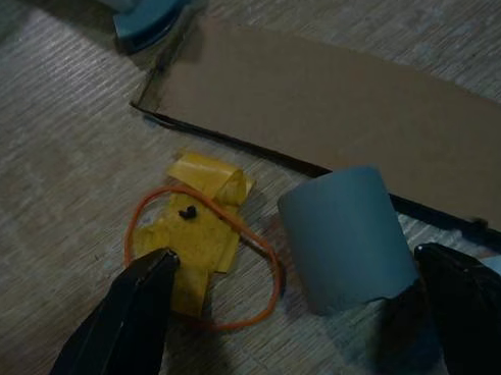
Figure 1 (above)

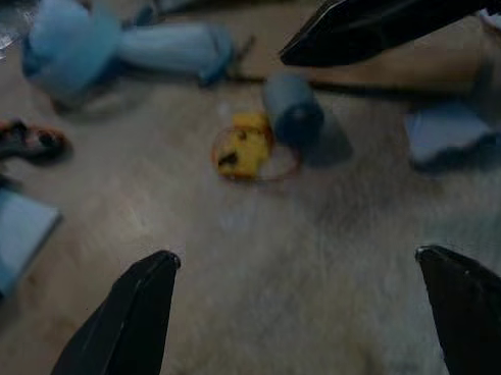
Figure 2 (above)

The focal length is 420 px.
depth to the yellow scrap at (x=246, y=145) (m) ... 0.242
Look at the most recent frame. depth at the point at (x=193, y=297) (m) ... 0.199
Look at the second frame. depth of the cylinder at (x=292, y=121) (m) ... 0.223
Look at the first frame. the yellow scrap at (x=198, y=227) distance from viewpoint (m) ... 0.124
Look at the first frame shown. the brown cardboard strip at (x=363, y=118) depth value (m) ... 0.131
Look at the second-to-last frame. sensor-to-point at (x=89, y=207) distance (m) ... 0.132
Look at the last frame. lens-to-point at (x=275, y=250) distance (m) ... 0.203
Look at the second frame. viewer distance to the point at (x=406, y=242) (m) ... 0.187
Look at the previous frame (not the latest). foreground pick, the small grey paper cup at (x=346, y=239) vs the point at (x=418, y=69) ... small grey paper cup at (x=346, y=239)
